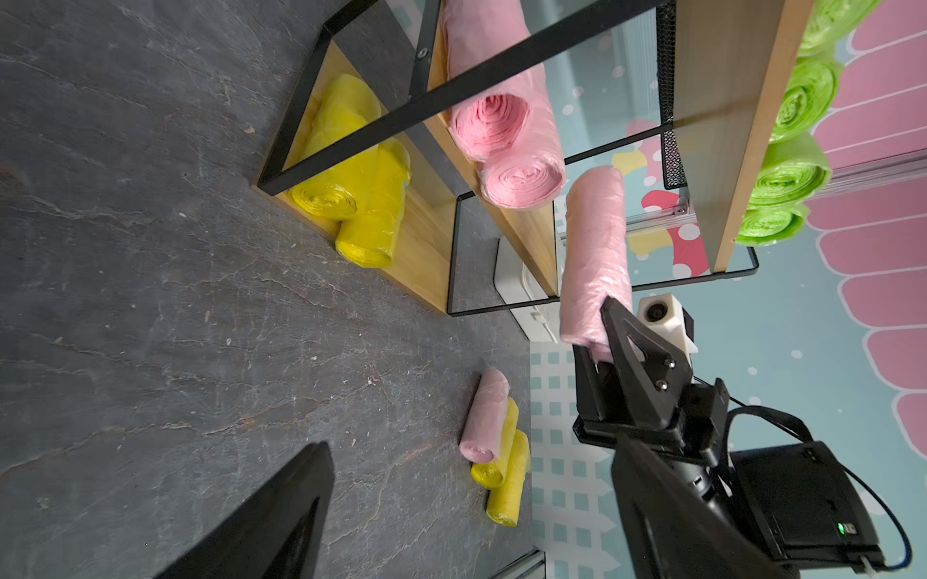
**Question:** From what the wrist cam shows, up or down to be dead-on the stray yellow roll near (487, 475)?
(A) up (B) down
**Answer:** (B)

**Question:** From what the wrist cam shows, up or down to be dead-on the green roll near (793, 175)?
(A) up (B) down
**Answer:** (A)

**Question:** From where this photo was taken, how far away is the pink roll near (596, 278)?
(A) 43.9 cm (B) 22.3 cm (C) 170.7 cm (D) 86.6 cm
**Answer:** (B)

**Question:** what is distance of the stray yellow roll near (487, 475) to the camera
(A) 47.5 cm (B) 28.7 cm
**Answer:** (A)

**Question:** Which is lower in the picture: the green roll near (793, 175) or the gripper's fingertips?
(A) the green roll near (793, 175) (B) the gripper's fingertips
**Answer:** (B)

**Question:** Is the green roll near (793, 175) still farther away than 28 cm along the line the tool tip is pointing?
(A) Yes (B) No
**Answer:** (B)

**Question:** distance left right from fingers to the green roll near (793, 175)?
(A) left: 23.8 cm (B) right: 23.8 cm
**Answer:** (B)

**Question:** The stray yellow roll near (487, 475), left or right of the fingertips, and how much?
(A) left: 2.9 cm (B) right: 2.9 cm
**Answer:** (B)

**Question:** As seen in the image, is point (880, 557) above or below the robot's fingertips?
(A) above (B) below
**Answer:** (B)

